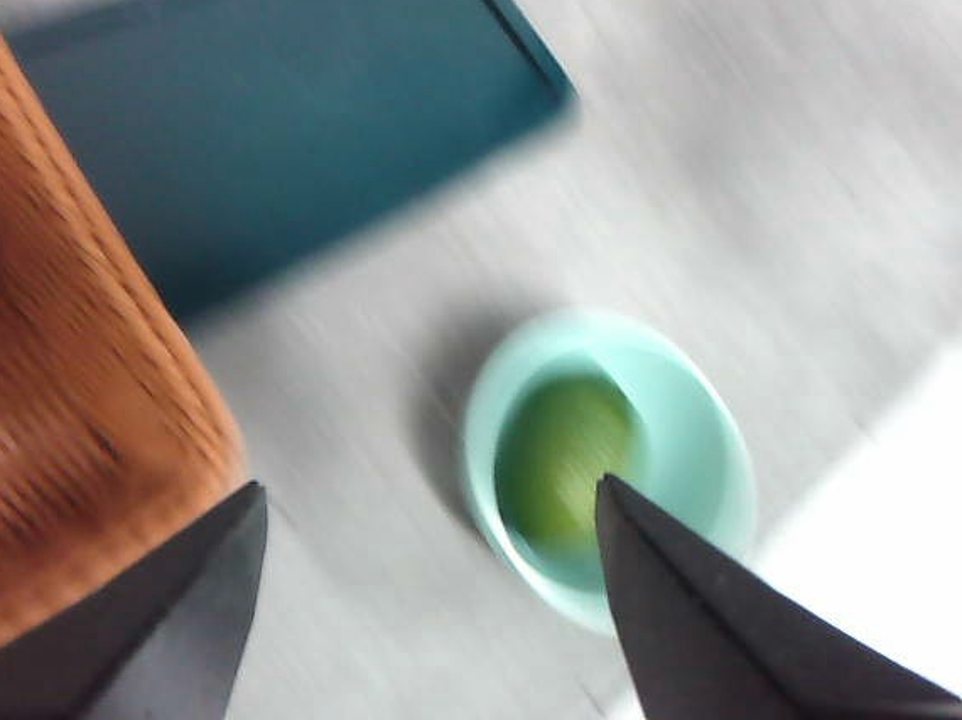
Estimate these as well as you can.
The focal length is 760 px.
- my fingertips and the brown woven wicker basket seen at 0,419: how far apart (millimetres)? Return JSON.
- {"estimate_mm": 223}
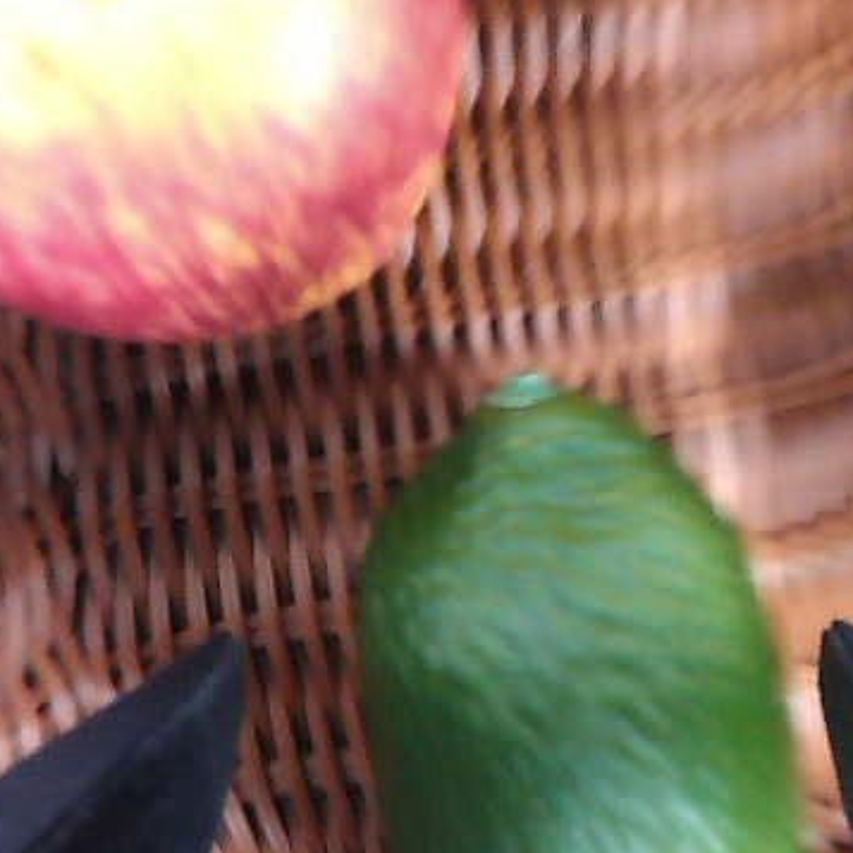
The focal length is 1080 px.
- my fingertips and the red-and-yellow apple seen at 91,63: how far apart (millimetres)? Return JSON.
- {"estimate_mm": 77}
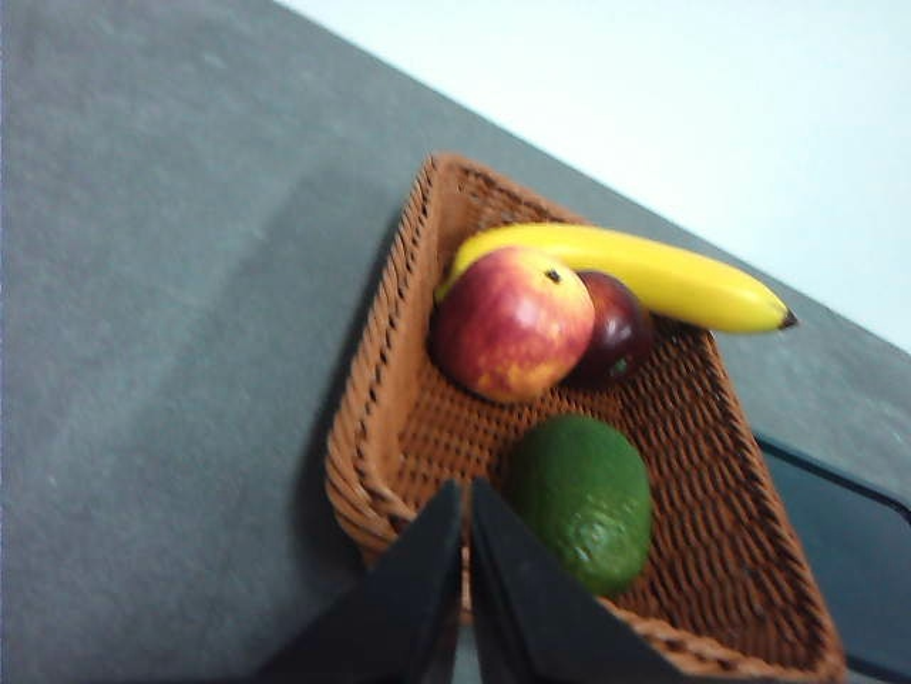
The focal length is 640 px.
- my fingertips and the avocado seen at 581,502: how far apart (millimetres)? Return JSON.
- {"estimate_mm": 121}
